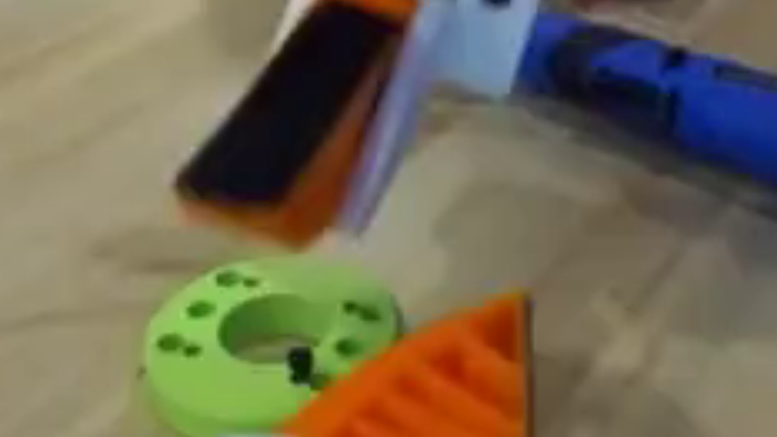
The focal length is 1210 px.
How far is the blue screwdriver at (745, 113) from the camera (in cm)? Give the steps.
Actual span ≈ 4.3 cm
Endpoints: (728, 166), (760, 72)
Span in the image = √((760 − 728)² + (166 − 72)²) = 99 px
Depth = focal length × actual span / span in the image = 1210 × 4.3 / 99 = 52.6 cm
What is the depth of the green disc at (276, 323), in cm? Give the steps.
Actual span ≈ 8.7 cm
Endpoints: (158, 412), (350, 268)
Span in the image = √((350 − 158)² + (412 − 268)²) = 240 px
Depth = focal length × actual span / span in the image = 1210 × 8.7 / 240 = 43.9 cm
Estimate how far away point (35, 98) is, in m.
0.587
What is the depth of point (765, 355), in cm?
44.9
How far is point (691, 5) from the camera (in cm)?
69.1
